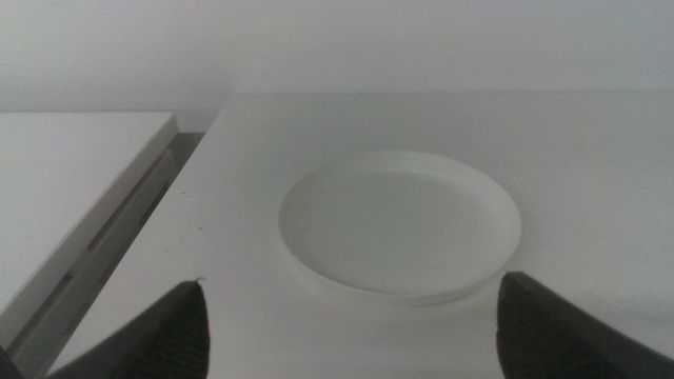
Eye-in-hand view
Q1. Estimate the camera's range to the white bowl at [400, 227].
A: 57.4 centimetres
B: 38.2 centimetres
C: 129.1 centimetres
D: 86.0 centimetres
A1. B: 38.2 centimetres

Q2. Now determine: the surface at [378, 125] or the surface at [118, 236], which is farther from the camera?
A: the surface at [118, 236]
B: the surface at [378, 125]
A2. B: the surface at [378, 125]

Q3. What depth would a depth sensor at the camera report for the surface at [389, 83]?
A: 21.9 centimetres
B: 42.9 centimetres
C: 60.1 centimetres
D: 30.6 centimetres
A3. C: 60.1 centimetres

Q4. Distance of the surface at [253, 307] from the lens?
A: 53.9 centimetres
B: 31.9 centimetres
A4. B: 31.9 centimetres

